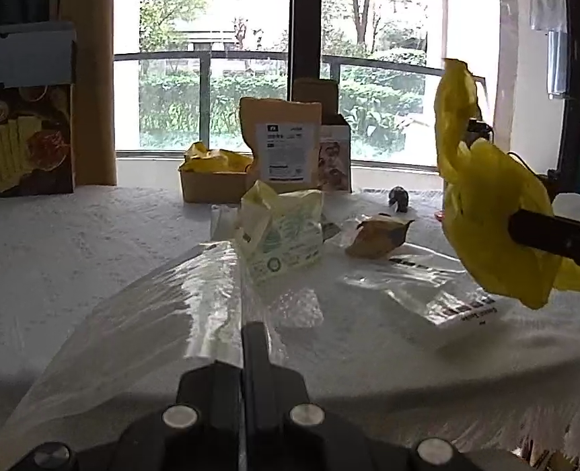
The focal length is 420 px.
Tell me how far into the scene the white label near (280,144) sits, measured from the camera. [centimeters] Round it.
66 cm.

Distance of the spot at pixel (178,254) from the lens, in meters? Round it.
0.49 m.

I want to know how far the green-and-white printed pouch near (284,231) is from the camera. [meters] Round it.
0.43 m.

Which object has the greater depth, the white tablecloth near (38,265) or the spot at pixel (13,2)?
The spot at pixel (13,2).

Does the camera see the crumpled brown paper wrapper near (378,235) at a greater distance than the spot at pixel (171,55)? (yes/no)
No.

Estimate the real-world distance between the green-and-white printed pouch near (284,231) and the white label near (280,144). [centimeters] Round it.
26 cm.

